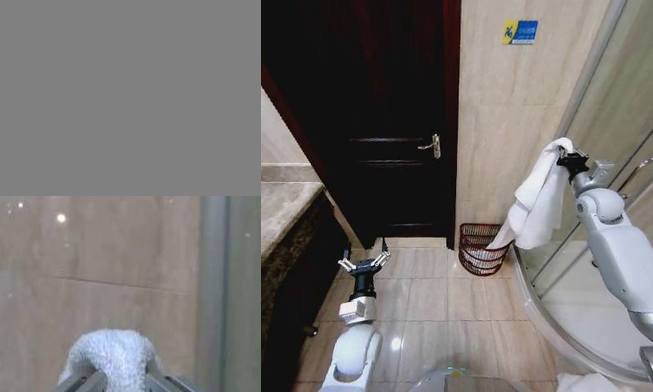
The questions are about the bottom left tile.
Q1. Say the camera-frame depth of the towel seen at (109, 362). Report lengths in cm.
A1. About 17.6cm

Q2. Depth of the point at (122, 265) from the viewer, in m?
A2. About 0.477m

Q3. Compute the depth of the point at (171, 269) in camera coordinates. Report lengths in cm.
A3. About 48.7cm

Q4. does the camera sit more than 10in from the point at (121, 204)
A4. Yes

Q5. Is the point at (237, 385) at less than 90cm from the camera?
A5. Yes

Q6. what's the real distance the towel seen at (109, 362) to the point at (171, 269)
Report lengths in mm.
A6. About 326mm

